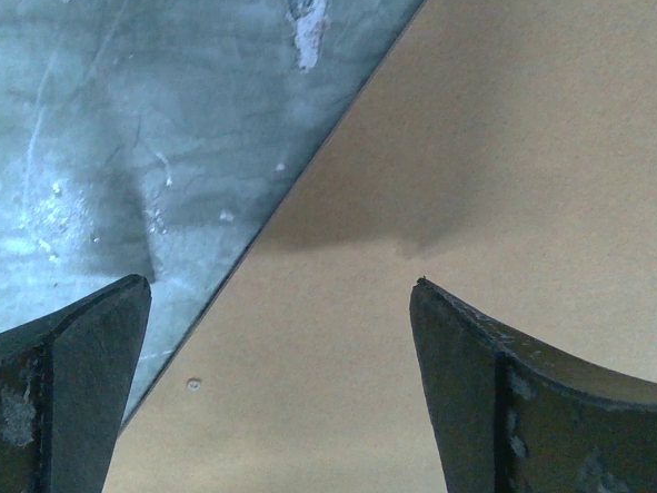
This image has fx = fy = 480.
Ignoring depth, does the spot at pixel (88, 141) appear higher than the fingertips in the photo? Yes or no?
Yes
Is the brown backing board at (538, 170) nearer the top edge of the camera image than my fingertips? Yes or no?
Yes
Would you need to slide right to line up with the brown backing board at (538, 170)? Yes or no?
Yes
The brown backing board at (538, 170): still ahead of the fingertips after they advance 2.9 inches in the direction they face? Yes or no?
No
